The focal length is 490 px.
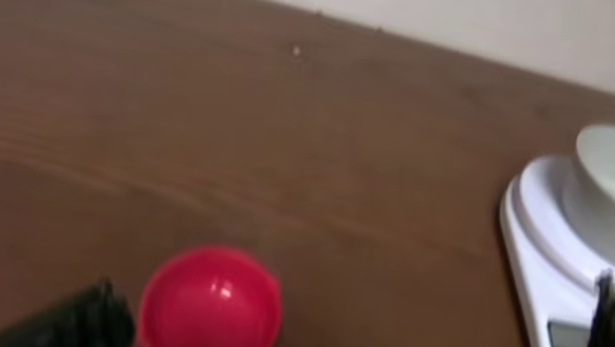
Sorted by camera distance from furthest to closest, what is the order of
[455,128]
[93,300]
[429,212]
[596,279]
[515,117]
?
1. [515,117]
2. [455,128]
3. [429,212]
4. [596,279]
5. [93,300]

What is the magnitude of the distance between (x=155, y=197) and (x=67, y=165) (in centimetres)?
5.9

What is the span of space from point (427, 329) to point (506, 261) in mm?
92

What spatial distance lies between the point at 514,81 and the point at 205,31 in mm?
355

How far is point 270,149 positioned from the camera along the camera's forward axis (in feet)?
1.249

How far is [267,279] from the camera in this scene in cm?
25.1

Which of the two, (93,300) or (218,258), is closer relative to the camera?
(93,300)

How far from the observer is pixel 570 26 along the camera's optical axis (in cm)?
55.7

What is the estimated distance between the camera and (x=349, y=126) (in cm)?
42.4

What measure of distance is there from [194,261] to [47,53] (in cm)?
26.0

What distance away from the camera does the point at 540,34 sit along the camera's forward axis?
1.865 ft

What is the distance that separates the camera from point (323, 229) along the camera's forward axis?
1.080 feet

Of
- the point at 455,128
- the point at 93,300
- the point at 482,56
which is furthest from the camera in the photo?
the point at 482,56

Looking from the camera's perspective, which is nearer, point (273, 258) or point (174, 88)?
point (273, 258)

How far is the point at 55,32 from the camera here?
1.449 feet

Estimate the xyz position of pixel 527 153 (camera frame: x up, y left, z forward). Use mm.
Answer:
(19, -211, 448)

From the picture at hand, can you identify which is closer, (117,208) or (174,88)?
(117,208)

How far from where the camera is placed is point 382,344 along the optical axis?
27.4 centimetres

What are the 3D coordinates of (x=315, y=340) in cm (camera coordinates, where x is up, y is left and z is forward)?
(-8.9, -0.5, 27.0)

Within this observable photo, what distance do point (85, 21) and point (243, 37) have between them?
141mm

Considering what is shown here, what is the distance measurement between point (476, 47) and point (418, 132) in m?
0.223

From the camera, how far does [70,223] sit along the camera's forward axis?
29.7 cm

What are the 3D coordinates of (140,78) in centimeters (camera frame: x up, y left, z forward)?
(7.8, 13.5, 41.5)
